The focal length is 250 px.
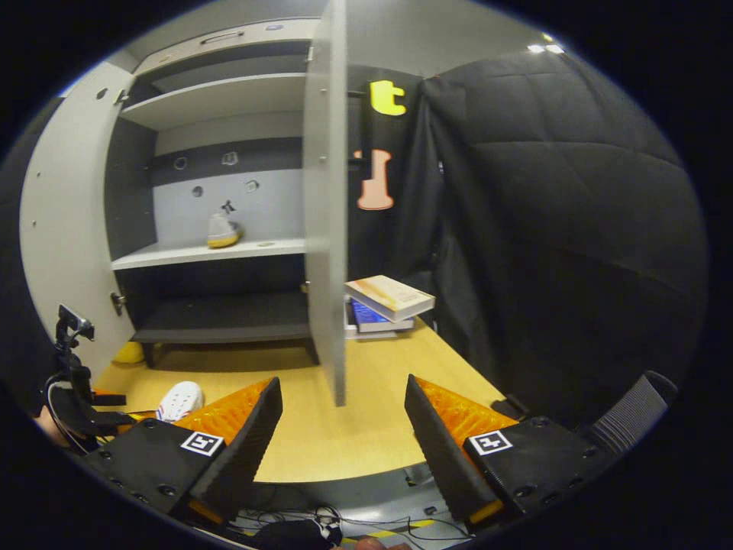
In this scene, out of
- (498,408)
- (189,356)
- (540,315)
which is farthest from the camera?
(540,315)

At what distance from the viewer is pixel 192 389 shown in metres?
0.35

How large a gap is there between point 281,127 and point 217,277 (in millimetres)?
572

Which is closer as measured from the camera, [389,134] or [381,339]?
[381,339]

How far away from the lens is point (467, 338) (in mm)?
983

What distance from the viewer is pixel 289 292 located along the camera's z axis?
0.70 meters

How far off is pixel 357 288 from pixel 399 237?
42.1cm

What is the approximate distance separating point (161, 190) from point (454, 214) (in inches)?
44.17

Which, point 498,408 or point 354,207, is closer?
point 498,408

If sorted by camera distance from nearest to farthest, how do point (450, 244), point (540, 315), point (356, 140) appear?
point (540, 315) → point (356, 140) → point (450, 244)

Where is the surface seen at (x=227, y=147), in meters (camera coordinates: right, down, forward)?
(-0.403, -0.445, 0.545)

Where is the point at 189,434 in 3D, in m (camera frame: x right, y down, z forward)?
(-0.065, 0.069, 0.054)

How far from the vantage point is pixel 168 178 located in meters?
0.50

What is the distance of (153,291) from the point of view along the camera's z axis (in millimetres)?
491

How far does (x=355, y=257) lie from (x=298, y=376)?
2.087 feet

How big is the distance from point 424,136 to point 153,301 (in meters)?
1.32

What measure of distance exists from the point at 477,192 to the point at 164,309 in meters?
1.16

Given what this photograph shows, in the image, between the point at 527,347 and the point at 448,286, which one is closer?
the point at 527,347

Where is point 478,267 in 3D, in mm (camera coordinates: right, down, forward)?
(460, -35, 919)

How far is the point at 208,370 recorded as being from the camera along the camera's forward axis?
17.89 inches

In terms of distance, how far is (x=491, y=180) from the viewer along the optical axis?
0.75 metres

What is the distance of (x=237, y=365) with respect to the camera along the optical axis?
496 mm

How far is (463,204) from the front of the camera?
36.29 inches
